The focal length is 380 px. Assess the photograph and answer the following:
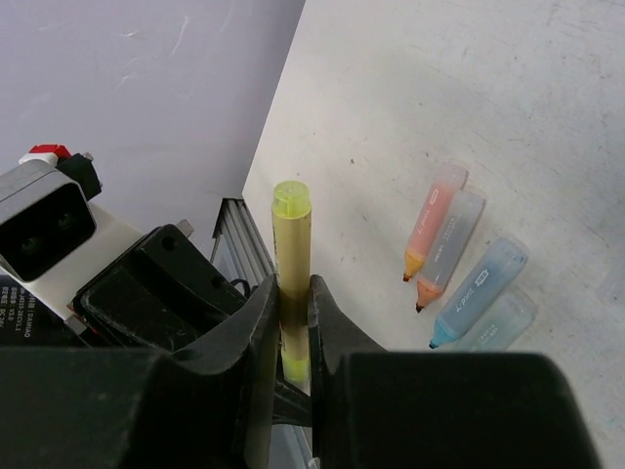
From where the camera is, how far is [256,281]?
61.4 cm

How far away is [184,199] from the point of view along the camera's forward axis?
0.714 metres

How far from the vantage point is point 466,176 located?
289 mm

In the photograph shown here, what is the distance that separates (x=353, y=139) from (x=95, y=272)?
0.300 m

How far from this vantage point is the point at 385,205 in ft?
1.197

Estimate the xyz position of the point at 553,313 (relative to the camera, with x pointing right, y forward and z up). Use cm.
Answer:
(14.6, 23.0, -4.4)

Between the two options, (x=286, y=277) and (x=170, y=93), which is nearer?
(x=286, y=277)

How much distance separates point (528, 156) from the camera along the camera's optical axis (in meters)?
0.250

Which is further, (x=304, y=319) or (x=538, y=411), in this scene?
(x=304, y=319)

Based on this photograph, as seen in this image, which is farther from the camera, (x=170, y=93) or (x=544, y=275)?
(x=170, y=93)

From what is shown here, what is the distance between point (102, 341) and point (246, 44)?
52.8cm

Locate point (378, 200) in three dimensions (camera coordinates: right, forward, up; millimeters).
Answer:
(64, 375, 39)

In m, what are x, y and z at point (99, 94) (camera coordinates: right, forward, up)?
(-0.310, 0.550, 0.212)

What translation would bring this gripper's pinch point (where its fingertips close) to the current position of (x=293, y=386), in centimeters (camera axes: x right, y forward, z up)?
(-0.2, 2.0, -4.8)

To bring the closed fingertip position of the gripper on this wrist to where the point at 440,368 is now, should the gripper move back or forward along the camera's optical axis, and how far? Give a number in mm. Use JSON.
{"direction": "back", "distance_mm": 116}

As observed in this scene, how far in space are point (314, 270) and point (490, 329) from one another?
9.66 inches

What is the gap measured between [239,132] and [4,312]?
1.692 ft

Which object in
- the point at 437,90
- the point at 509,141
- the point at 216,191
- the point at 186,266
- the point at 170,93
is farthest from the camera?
the point at 216,191

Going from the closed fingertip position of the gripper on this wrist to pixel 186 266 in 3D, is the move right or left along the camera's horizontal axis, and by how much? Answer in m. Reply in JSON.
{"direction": "left", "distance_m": 0.058}

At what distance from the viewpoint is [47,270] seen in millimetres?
184

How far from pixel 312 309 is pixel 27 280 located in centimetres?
15.1

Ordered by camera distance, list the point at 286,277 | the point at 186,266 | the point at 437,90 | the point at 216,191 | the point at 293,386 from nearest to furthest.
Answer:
the point at 286,277 → the point at 293,386 → the point at 186,266 → the point at 437,90 → the point at 216,191

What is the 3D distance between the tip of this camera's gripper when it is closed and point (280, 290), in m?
0.016

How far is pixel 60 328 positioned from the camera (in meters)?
0.222

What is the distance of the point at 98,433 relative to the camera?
0.030 metres

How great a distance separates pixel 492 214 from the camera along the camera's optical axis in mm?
269

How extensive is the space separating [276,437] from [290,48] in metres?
0.555
